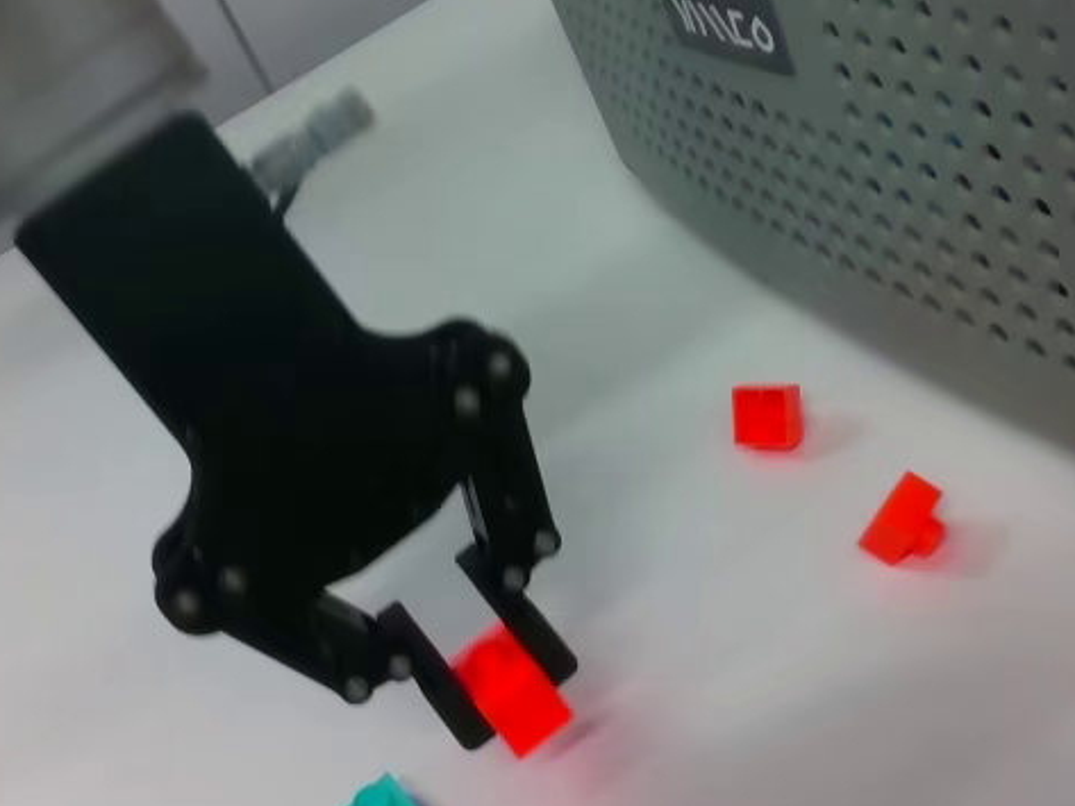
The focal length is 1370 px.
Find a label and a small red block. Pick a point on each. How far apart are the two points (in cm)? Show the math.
Label: pixel (726, 21), depth ≈ 33.9 cm
Small red block: pixel (903, 532), depth ≈ 31.9 cm
Difference in the image plane ≈ 12.8 cm
Depth difference = 33.9 − 31.9 = 2.0 cm
Total distance = √(difference in the image plane² + depth difference²) = √(12.8² + 2.0²) = 13.0 cm
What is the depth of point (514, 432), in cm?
26.2
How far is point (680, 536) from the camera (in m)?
0.361
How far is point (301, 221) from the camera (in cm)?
60.6
